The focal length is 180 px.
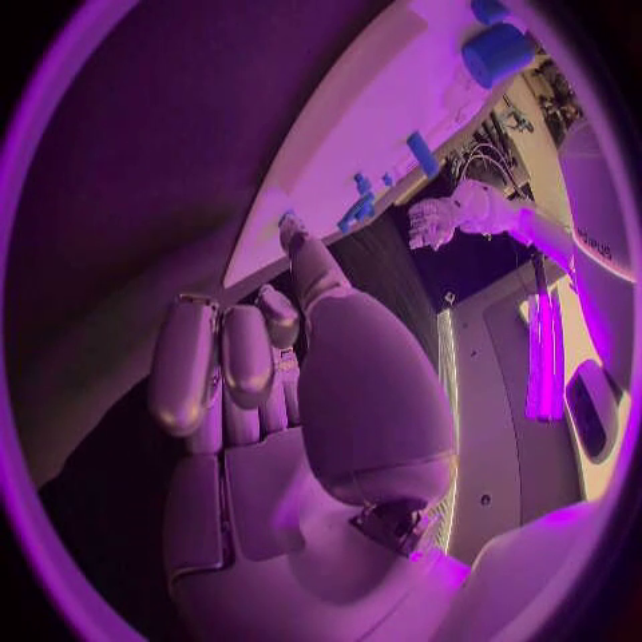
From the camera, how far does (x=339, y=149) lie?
0.275 feet

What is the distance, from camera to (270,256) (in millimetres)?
206

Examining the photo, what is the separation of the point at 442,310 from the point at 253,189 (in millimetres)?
3261

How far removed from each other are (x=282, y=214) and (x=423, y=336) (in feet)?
6.677

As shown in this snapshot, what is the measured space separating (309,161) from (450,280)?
3074 millimetres

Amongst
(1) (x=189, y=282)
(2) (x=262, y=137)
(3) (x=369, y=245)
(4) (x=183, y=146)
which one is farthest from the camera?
(3) (x=369, y=245)

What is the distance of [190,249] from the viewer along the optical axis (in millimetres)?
96

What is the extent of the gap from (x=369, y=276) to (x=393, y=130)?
1324mm

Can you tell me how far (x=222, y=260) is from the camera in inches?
5.40

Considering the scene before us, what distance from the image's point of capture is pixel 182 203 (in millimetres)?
66

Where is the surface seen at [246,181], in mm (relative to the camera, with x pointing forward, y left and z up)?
(87, 40, 64)

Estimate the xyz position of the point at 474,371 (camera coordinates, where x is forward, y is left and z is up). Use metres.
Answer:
(1.427, -1.653, -0.434)

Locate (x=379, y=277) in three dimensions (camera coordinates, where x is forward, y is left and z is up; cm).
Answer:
(147.2, -53.4, 29.1)

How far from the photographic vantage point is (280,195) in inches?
4.50

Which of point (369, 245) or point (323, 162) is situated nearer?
point (323, 162)

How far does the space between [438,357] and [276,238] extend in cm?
238.8

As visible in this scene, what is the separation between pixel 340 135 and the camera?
7.3 centimetres

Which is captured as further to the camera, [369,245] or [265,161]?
[369,245]

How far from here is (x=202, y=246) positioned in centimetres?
10.4

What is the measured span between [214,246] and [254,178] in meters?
0.051

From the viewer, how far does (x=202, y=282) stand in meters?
0.140

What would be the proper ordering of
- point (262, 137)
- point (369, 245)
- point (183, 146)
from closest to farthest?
1. point (183, 146)
2. point (262, 137)
3. point (369, 245)

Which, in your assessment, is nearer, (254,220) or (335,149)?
(335,149)
